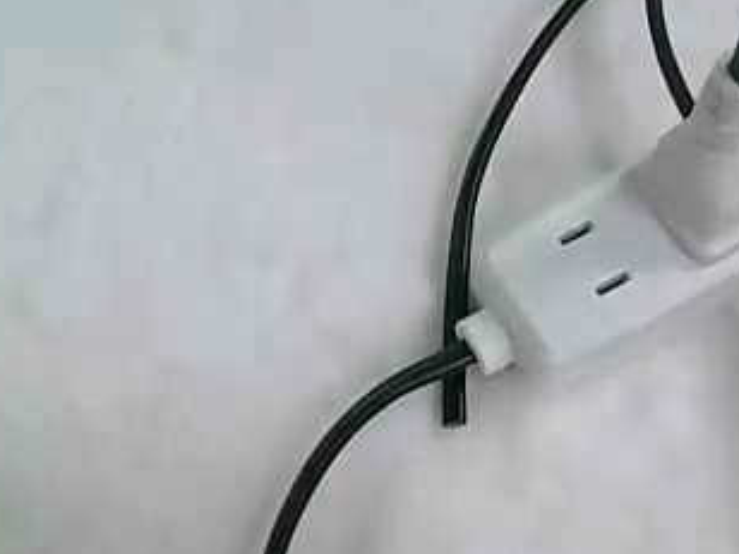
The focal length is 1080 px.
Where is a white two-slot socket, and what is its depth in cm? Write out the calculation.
Location: (586, 281)
Edges: (581, 193), (662, 338)
Apparent size = √((662 - 581)² + (338 - 193)²) = 166 px
Real size ≈ 3.0 cm
Distance from the camera = focal length × real size / apparent size = 1080 × 3.0 / 166 = 19.5 cm
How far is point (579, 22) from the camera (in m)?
0.23
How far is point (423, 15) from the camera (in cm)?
23.2
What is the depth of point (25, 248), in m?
0.22
